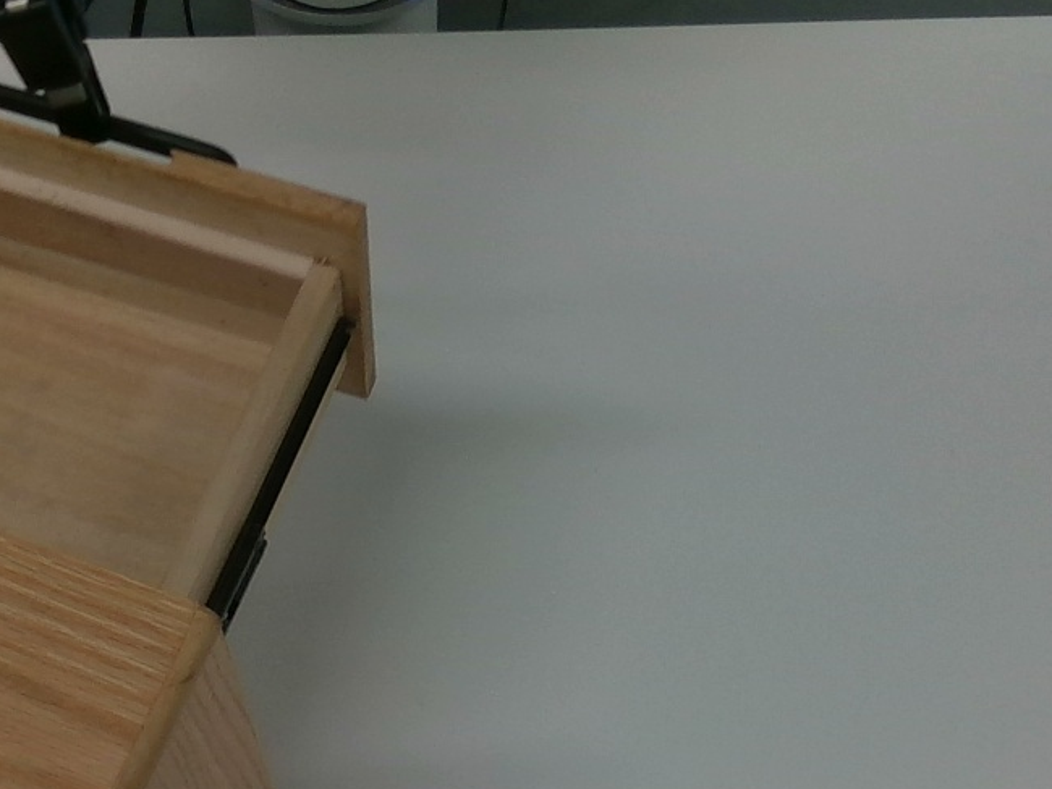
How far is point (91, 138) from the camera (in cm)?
70.1
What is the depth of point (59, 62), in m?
0.649
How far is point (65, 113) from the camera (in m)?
0.682
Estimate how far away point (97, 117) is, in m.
0.695
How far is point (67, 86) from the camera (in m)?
0.673
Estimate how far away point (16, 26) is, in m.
0.610
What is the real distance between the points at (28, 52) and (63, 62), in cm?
1.7
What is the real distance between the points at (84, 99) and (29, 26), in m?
0.073
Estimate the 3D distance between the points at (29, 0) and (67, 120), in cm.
8.7
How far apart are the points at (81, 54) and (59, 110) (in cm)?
3.0
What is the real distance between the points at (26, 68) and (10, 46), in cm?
1.9
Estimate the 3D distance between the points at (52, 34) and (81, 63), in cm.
3.1
